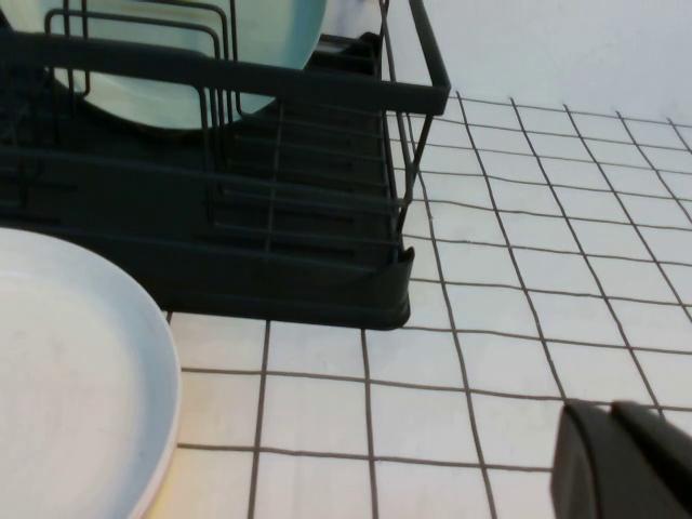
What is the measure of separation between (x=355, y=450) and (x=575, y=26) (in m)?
0.426

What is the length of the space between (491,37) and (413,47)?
0.214 ft

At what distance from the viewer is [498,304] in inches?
15.30

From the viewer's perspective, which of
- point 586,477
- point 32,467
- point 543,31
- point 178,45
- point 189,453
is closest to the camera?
point 586,477

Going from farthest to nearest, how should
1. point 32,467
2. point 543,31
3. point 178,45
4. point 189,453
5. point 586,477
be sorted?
point 543,31
point 178,45
point 189,453
point 32,467
point 586,477

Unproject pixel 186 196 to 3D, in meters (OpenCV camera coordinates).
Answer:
(-0.091, -0.043, 0.394)

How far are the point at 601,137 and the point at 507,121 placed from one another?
8.3 cm

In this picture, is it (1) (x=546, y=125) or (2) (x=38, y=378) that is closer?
(2) (x=38, y=378)

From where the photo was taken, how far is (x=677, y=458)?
0.091 meters

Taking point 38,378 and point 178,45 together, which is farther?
point 178,45

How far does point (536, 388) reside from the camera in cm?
34.6

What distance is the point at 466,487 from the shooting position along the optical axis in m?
0.292

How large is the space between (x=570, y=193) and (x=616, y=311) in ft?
0.405

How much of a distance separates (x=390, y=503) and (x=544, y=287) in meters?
0.189

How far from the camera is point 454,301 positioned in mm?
383

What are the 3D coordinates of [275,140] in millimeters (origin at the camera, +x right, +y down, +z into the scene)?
(-44, -90, 463)

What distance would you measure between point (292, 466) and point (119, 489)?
0.074 meters

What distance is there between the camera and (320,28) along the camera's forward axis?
1.364ft

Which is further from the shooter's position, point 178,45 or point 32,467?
point 178,45

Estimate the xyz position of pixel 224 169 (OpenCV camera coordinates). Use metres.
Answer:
(-0.074, -0.065, 0.431)

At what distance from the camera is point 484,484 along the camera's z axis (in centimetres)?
29.4

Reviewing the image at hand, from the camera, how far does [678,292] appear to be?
16.76 inches

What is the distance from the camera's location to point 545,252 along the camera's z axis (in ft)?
1.427
